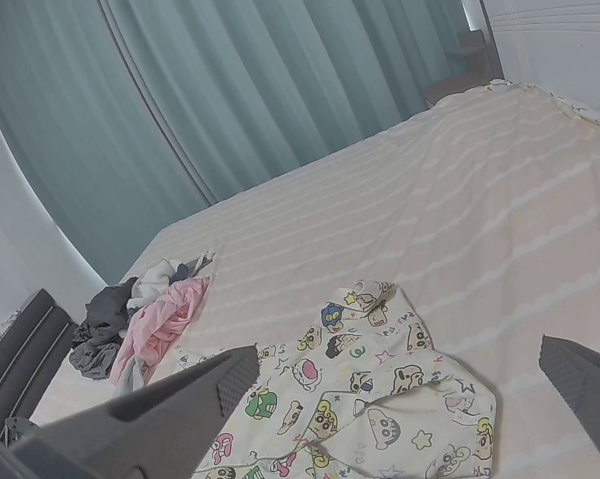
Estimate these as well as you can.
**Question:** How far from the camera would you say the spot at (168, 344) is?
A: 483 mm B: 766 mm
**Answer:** B

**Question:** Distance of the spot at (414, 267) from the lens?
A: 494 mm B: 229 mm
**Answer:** A

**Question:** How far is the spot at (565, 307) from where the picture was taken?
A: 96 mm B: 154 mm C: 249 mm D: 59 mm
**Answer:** C

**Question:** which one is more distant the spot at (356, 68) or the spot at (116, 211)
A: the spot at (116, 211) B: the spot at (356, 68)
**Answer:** A

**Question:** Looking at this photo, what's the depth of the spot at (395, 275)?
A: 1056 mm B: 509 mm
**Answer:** B

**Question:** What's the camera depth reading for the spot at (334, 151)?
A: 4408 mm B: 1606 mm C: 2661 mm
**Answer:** B

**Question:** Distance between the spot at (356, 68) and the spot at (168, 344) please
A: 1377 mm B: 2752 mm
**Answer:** A

